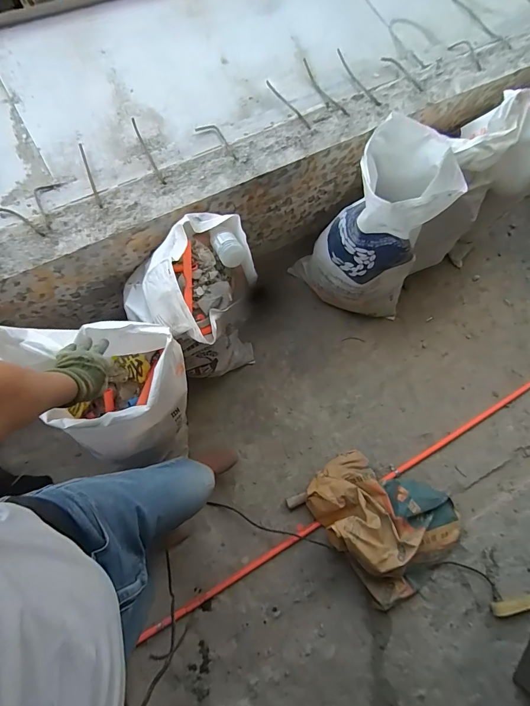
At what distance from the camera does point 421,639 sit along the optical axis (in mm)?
1173

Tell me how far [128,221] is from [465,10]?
1362mm

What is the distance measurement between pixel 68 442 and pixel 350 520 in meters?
0.98

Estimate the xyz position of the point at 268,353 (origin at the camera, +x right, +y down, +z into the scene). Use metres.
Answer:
(0.015, 0.003, 1.387)

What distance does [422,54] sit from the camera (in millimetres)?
1131

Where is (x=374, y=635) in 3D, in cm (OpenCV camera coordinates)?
(35.4, 91.7, 116.0)

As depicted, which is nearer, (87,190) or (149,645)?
(87,190)

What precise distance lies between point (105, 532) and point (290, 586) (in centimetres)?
92.9

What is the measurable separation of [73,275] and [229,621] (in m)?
1.16

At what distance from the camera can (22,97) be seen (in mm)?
926

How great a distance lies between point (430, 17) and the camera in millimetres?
1203

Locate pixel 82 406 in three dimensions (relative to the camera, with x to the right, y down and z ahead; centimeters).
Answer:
(-42.8, 12.6, 84.0)

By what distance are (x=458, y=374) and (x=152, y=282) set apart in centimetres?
121.9

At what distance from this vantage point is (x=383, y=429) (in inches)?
53.88

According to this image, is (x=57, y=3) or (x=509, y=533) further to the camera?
(x=509, y=533)

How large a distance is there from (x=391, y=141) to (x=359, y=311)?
588 mm

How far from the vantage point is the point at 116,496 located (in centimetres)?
56.4

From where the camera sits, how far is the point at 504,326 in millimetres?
1487

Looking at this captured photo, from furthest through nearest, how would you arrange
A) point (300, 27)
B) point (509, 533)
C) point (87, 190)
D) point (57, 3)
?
point (509, 533), point (300, 27), point (57, 3), point (87, 190)

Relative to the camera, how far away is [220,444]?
1.32m

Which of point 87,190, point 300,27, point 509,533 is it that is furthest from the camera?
point 509,533

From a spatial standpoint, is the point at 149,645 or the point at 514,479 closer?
the point at 149,645

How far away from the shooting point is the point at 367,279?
1.12 m
